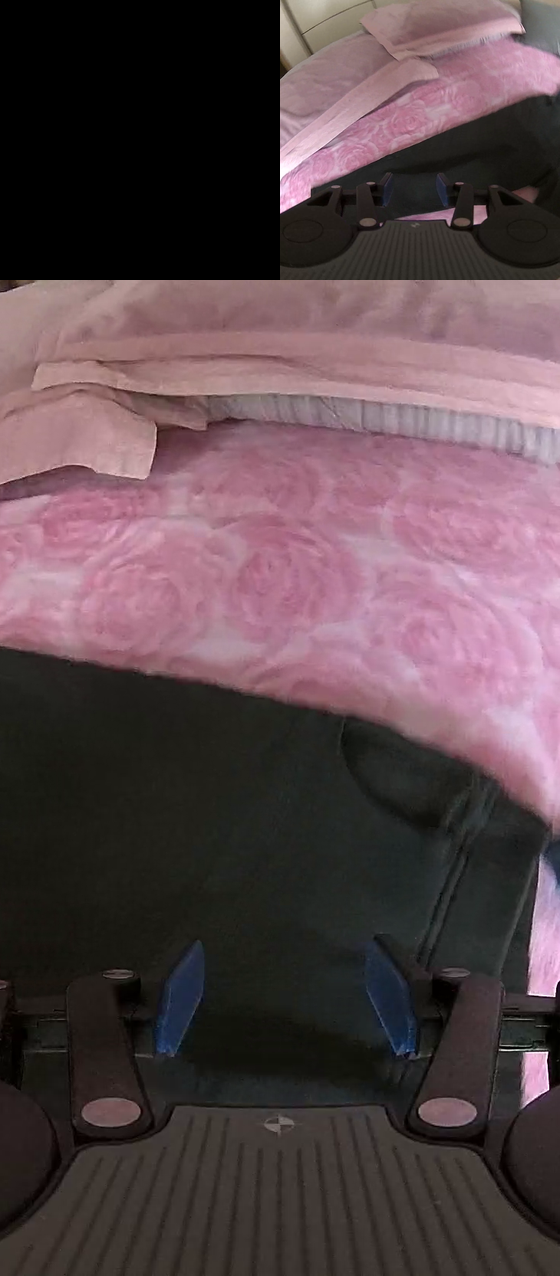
nearer item, the surface at (x=315, y=138) vs the surface at (x=446, y=95) = The surface at (x=315, y=138)
the surface at (x=416, y=190) minus the surface at (x=336, y=206) depth = 25.6 centimeters
straight-line distance the surface at (x=416, y=190) to the surface at (x=498, y=120) = 27.9 centimeters
the surface at (x=469, y=127) depth = 40.3 centimeters
larger camera distance the surface at (x=514, y=88) or the surface at (x=498, y=120) = The surface at (x=514, y=88)
